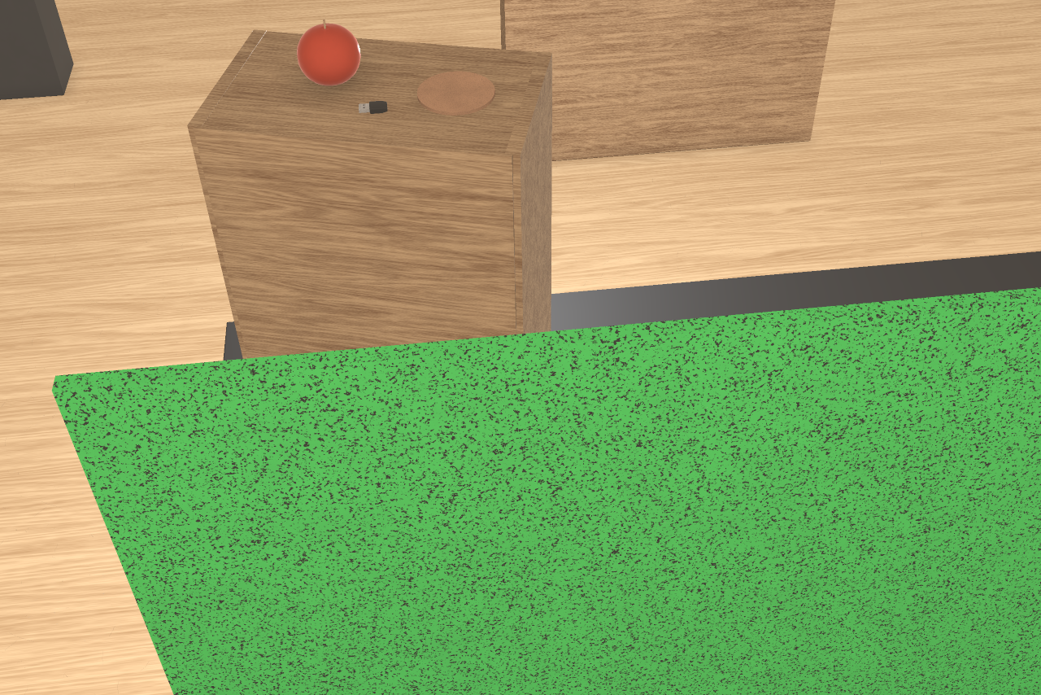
(1) please estimate depth for the plug at (373,107)
A. 6.8 feet B. 16.6 feet C. 10.6 feet D. 4.3 feet
Solution: D. 4.3 feet
(2) what is distance of the coaster at (455,93) to the camera
A. 3.1 feet B. 4.4 feet
Solution: B. 4.4 feet
(3) Tell me if the spot at (1035,383) is farther away than the spot at (814,123).
A. Yes B. No
Solution: B. No
(4) Taking 8 feet as the threshold, is the spot at (354,138) beyond it from the camera?
A. No B. Yes
Solution: A. No
(5) Estimate the depth separation of the spot at (604,183) relative to the spot at (51,356).
A. 1.6 feet B. 0.8 feet C. 0.4 feet
Solution: A. 1.6 feet
(6) How far back from the lens is the spot at (794,268)?
A. 47.7 feet B. 4.7 feet C. 10.2 feet D. 22.0 feet
Solution: C. 10.2 feet
(7) camera to the spot at (322,328) distance pls
A. 18.2 feet B. 4.9 feet C. 9.4 feet D. 2.5 feet
Solution: B. 4.9 feet
